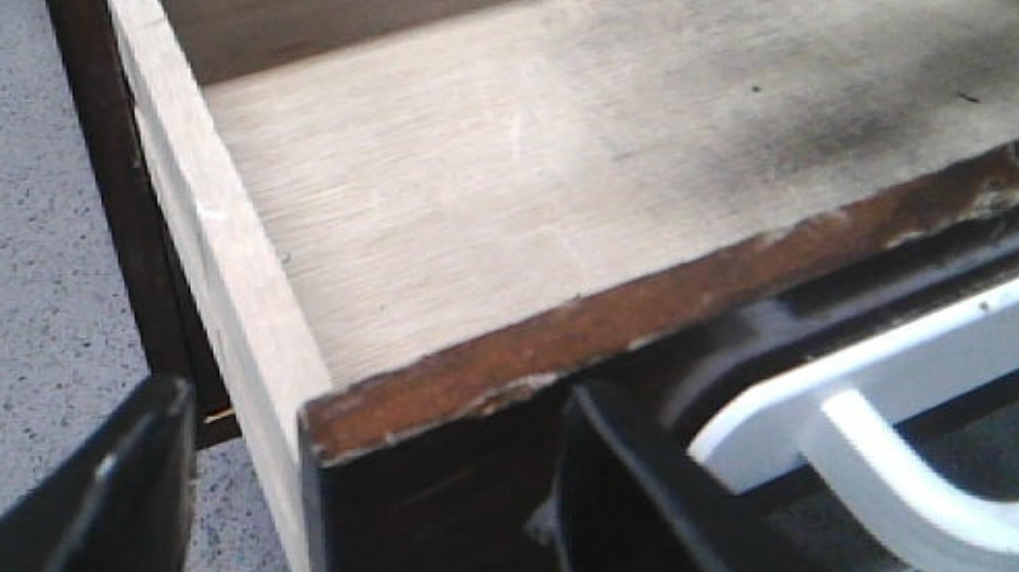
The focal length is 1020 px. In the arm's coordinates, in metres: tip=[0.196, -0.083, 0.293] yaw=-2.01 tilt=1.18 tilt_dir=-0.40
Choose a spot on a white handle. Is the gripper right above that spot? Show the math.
White handle: pixel (968, 541)
Spot straight below the gripper: (374, 449)
Offset right in the picture ≈ 0.079 m
Offset up in the picture ≈ 0.004 m
Picture right, in the arm's axes = (cos(yaw), sin(yaw)) = (cos(-2.01), sin(-2.01)) = (-0.425, -0.905)
Picture up, in the arm's axes = (-sin(yaw), cos(yaw)) = (0.905, -0.425)
Move = offset right × picture right + offset up × picture up = 0.079 × (-0.425, -0.905) + 0.004 × (0.905, -0.425) = (-0.030, -0.073) m
New position = tip + move = (0.196, -0.083) + (-0.030, -0.073) = (0.166, -0.156) m
Distance to move = √((-0.030)² + (-0.073)²) = 0.079 m
Lined up (within 0.02 m)? 0.079 ≥ 0.02, so no
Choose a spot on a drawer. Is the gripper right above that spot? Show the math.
Drawer: pixel (531, 77)
Spot straight below the gripper: (374, 449)
Offset right in the picture ≈ 0.038 m
Offset up in the picture ≈ 0.153 m
Picture right, in the arm's axes = (cos(yaw), sin(yaw)) = (cos(-2.01), sin(-2.01)) = (-0.425, -0.905)
Picture up, in the arm's axes = (-sin(yaw), cos(yaw)) = (0.905, -0.425)
Move = offset right × picture right + offset up × picture up = 0.038 × (-0.425, -0.905) + 0.153 × (0.905, -0.425) = (0.122, -0.099) m
New position = tip + move = (0.196, -0.083) + (0.122, -0.099) = (0.318, -0.182) m
Distance to move = √(0.122² + (-0.099)²) = 0.157 m
Lined up (within 0.02 m)? 0.157 ≥ 0.02, so no
